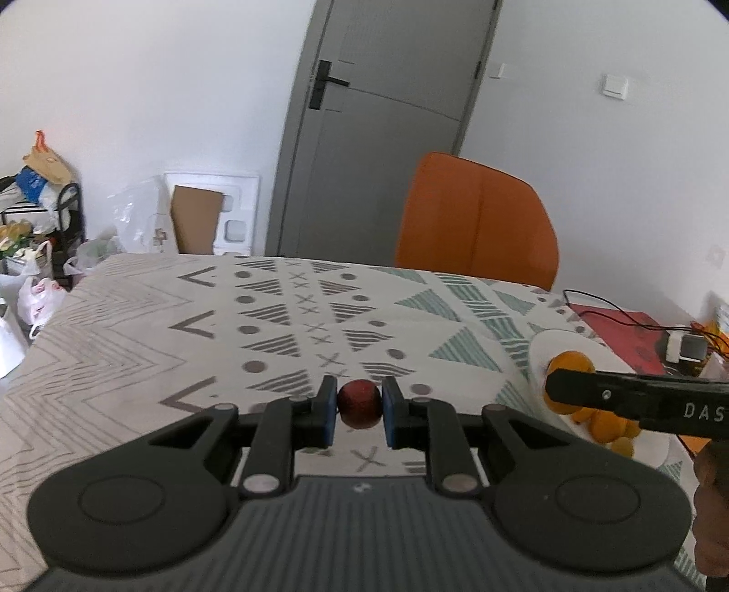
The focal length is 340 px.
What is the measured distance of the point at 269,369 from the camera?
25.3 cm

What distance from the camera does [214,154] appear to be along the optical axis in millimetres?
1311

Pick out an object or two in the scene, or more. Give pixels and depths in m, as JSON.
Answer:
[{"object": "small dark red fruit", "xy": [359, 403], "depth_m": 0.125}, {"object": "tablecloth", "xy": [137, 328], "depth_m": 0.251}, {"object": "orange chair", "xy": [479, 219], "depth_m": 0.763}, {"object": "grey door", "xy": [387, 123], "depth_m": 1.436}, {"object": "white plate", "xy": [565, 339], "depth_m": 0.349}]

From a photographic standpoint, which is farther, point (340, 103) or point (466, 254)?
point (340, 103)

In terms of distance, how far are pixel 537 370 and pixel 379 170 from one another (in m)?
1.457

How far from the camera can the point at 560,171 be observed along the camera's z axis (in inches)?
39.90

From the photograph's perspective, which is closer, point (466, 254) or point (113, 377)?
point (113, 377)

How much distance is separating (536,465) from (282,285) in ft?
1.084

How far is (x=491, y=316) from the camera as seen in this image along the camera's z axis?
0.411m

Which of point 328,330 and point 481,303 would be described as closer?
point 328,330

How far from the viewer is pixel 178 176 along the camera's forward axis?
129.6 cm

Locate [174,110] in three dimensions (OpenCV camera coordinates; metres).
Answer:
(-0.817, -0.848, 1.136)

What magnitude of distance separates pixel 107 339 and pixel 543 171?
4.484 ft

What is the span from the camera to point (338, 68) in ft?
4.035

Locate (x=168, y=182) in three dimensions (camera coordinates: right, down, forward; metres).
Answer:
(-0.880, -0.555, 1.294)

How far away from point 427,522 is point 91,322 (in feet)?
1.050

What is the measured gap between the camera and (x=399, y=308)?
0.375 metres

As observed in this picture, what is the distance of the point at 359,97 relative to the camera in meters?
1.331
